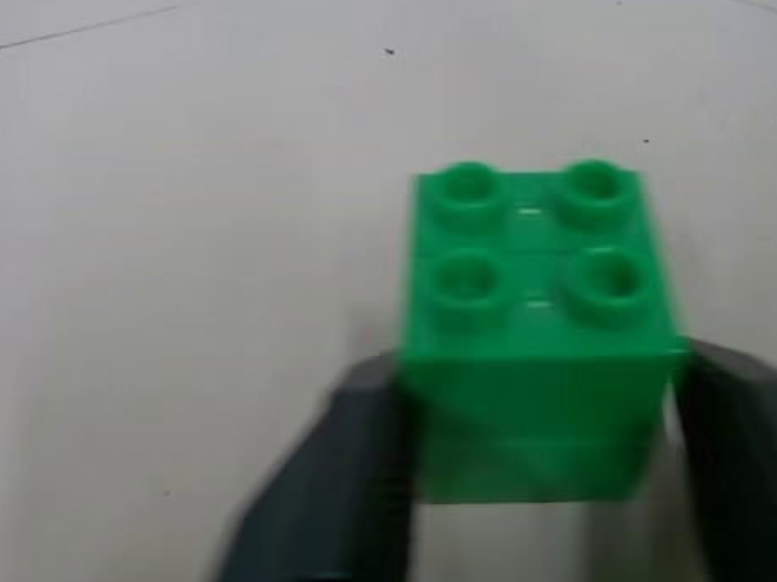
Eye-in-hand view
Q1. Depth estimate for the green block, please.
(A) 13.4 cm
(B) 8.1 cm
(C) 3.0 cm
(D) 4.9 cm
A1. (B)

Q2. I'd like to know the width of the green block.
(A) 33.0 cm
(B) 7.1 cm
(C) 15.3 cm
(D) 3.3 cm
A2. (D)

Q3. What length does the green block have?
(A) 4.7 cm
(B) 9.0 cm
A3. (A)

